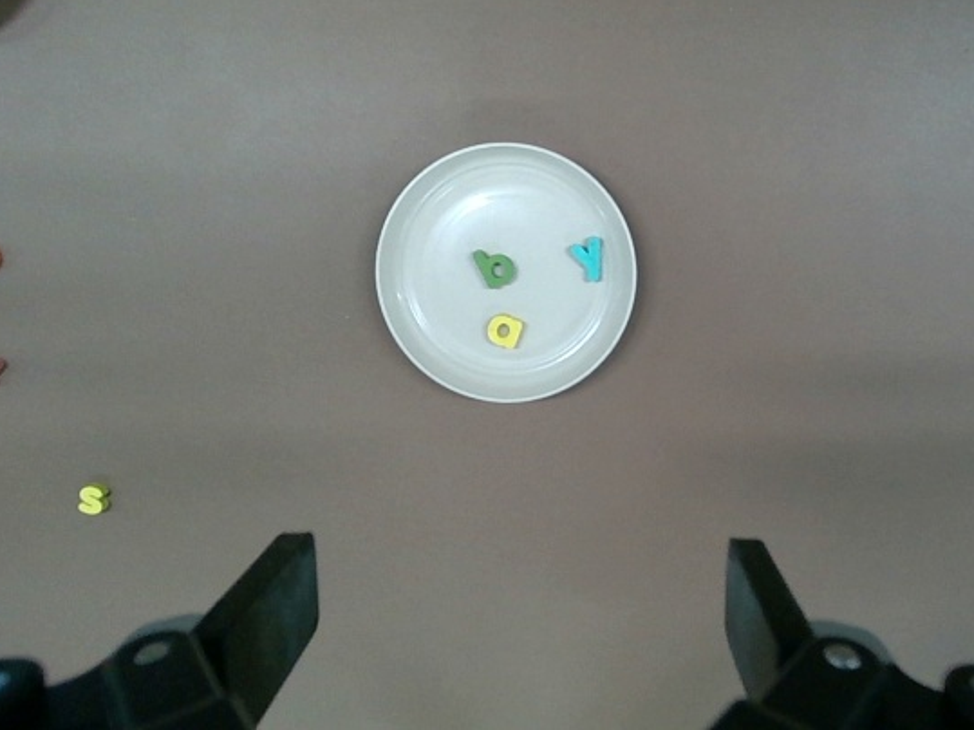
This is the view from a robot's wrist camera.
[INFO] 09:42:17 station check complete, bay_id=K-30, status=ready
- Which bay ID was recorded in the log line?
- The log line recorded bay ID K-30.
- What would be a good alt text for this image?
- Colourful toy letters on and beside a pale round plate, seen from above between two dark gripper fingers.
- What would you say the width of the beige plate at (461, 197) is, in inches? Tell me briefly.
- The width of the beige plate at (461, 197) is 7.9 inches.
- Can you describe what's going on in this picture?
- A pale round plate sits on a plain brownish-grey surface with three small letters on it: one green, one yellow and one blue. A yellow letter S lies off to the left, and bits of reddish objects peek in at the left edge. Two dark gripper fingers reach in from the bottom corners.
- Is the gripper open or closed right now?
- The gripper is open, with a wide gap between its two fingers.
